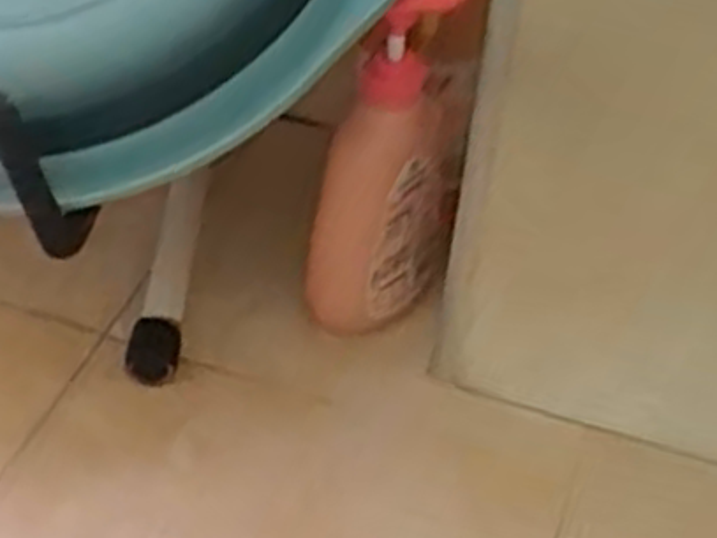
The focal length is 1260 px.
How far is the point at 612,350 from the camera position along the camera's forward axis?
0.74m

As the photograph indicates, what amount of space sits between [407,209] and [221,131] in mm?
155

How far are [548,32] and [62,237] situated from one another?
0.876 feet

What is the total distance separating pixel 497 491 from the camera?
0.69 metres

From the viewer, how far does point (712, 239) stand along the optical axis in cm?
70.0

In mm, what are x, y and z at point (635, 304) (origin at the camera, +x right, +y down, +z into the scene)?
(157, 20, 732)

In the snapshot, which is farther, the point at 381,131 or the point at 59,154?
the point at 381,131

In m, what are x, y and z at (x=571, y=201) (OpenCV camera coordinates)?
(0.118, -0.037, 0.713)

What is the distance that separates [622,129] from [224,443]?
11.07 inches

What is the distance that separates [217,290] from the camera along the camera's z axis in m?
0.83

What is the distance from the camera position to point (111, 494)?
69.1 centimetres

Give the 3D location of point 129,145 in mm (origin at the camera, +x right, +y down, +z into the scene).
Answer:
(-117, -63, 640)

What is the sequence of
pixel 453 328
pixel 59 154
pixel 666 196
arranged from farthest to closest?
pixel 453 328 → pixel 666 196 → pixel 59 154

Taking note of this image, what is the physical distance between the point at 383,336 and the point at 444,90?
0.542ft

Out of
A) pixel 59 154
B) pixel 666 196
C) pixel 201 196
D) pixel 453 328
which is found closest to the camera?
pixel 59 154

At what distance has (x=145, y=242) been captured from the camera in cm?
84.1

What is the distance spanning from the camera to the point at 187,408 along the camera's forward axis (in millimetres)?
745

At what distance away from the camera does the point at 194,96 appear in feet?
2.17

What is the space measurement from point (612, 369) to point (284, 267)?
0.715 feet

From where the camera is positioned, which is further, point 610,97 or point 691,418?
point 691,418

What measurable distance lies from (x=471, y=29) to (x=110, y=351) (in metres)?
0.30

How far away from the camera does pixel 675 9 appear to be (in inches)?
24.10

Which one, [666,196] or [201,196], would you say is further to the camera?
[201,196]
